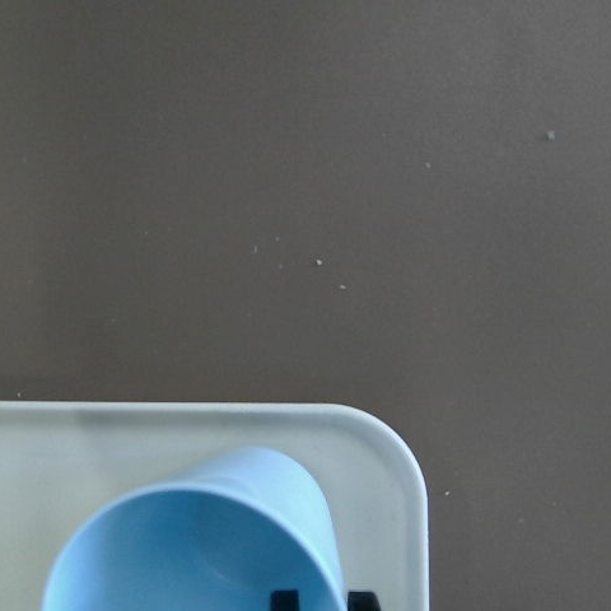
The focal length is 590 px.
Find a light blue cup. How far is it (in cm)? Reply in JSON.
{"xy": [234, 531], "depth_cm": 21.8}
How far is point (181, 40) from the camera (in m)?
0.233
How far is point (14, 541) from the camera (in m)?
0.236
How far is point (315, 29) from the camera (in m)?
0.227
